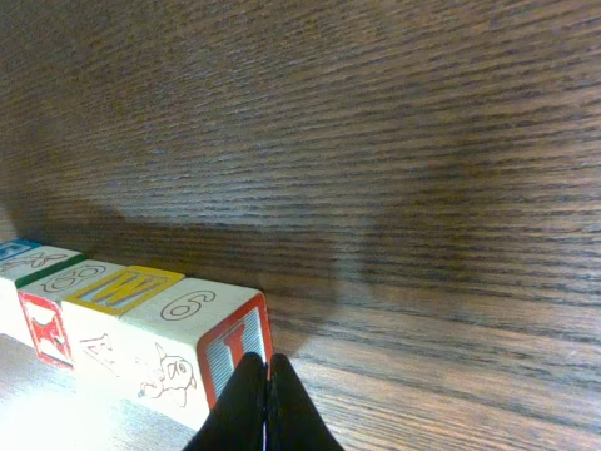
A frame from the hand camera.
The surface at x=377, y=155 lies at roughly 9cm from the camera.
The surface at x=184, y=178 lies at roughly 12cm from the camera.
The surface at x=381, y=366 lies at roughly 11cm from the camera.
The surface at x=422, y=342 lies at roughly 10cm from the camera.
The surface at x=555, y=426 lies at roughly 9cm from the camera.
The surface at x=227, y=19 lies at roughly 10cm from the camera.
